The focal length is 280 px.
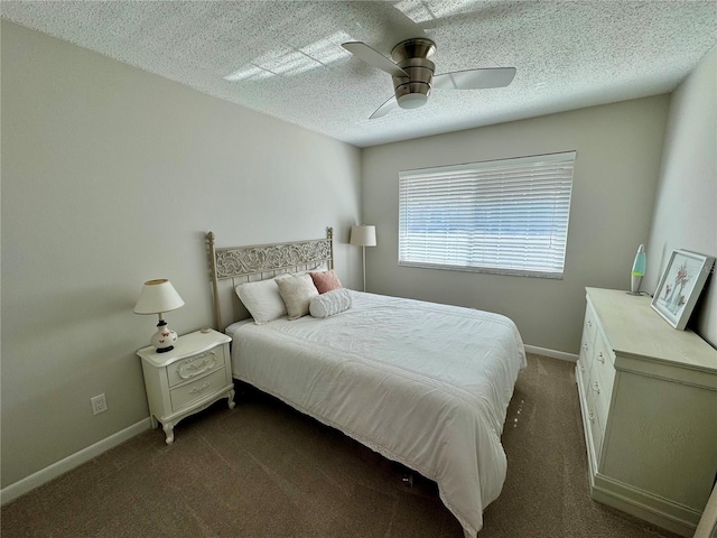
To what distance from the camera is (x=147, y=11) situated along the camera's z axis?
4.70 ft

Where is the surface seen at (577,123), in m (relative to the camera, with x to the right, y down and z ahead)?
(2.11, -1.40, 2.74)

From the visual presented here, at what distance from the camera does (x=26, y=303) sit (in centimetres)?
162

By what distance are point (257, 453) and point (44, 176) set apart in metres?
2.12

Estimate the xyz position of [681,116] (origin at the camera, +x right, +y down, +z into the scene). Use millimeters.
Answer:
(2402, -1136, 2115)

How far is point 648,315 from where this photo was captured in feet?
6.13

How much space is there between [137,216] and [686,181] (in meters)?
3.81

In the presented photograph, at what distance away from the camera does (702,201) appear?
1.70m

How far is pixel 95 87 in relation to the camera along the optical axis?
1.80 metres

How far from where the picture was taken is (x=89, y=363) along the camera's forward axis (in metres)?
1.88

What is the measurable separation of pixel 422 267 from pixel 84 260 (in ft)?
11.0

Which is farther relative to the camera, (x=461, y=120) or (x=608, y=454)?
(x=461, y=120)

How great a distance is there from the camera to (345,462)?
184 centimetres

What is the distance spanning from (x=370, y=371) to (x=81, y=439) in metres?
1.96

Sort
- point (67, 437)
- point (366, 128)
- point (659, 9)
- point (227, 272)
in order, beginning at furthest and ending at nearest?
point (366, 128)
point (227, 272)
point (67, 437)
point (659, 9)

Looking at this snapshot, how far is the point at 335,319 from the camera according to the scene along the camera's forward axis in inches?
102

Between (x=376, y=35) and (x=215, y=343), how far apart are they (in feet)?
7.63

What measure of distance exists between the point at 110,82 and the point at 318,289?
7.25ft

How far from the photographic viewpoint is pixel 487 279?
3416 mm

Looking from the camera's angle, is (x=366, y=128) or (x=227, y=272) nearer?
(x=227, y=272)

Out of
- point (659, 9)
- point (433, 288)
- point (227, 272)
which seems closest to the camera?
point (659, 9)

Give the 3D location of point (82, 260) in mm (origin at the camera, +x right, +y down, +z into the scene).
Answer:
(-1743, -53, 1797)

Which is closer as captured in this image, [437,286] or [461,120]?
[461,120]
